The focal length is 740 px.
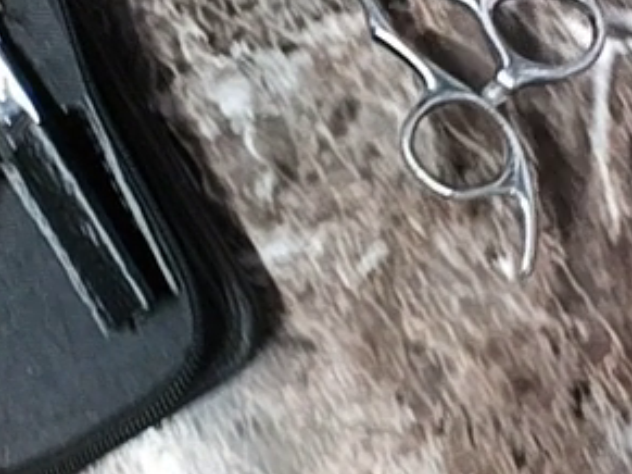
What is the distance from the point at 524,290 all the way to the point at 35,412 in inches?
4.92

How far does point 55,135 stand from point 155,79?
0.097 feet

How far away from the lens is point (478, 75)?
0.557ft

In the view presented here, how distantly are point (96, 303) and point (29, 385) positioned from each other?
31 millimetres

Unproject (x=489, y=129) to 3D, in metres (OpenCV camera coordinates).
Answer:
(0.041, -0.025, 0.169)

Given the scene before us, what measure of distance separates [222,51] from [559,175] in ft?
0.29

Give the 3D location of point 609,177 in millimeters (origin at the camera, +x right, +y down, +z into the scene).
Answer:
(68, -13, 164)

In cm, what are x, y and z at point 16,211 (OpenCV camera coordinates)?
(-7.7, -0.6, 18.2)

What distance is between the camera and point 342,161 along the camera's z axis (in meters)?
0.17

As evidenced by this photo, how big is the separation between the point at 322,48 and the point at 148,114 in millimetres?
46

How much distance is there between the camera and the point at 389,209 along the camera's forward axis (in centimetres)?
17.2

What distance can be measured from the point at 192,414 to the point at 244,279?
0.120 feet

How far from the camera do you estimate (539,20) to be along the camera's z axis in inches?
6.60

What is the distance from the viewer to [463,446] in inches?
6.59

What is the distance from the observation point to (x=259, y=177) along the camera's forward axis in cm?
17.8

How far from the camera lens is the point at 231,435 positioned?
0.18 m

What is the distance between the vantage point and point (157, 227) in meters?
0.17

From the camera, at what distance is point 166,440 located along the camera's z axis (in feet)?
0.59
